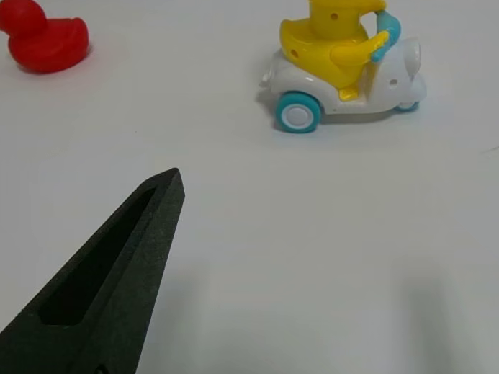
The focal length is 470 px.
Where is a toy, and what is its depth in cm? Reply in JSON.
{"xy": [48, 40], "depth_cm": 29.9}
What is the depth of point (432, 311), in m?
0.19
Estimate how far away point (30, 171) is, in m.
0.25
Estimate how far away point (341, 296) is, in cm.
19.7
